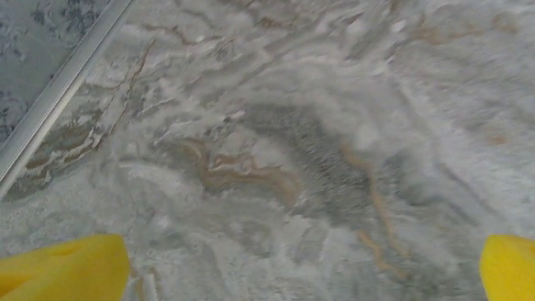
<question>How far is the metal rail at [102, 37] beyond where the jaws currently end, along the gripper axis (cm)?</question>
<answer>16.8 cm</answer>
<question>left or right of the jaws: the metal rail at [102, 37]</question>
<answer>left</answer>
